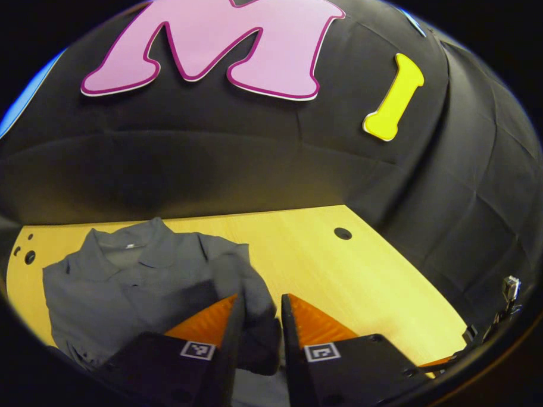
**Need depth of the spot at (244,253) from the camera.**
Approx. 0.337 m

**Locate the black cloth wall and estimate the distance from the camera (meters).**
(218,166), 0.324 m

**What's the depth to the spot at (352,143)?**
Approx. 0.371 m

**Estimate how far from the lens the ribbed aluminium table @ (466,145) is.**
Not visible

